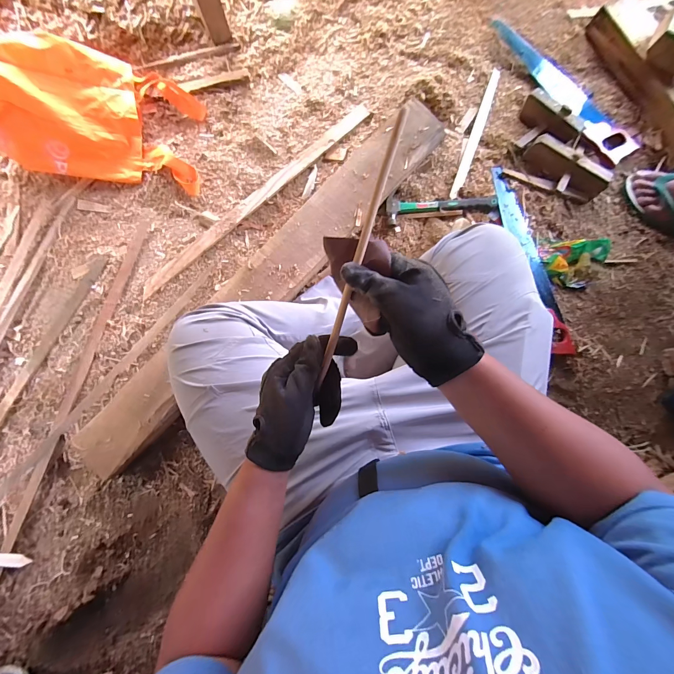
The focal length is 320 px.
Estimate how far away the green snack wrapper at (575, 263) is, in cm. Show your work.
Endpoints: (540, 252), (610, 252)
True span ≈ 16.0 cm
Span in pixels = 610 - 540 = 70 px
Distance = focal length * true span / span in pixels = 320 * 16.0 / 70 = 73.1 cm
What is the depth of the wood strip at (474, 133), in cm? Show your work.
Endpoints: (499, 70), (452, 199)
True span ≈ 33.5 cm
Span in pixels = sqrt((499 - 452)^2 + (199 - 70)^2) = 137 px
Distance = focal length * true span / span in pixels = 320 * 33.5 / 137 = 78.2 cm
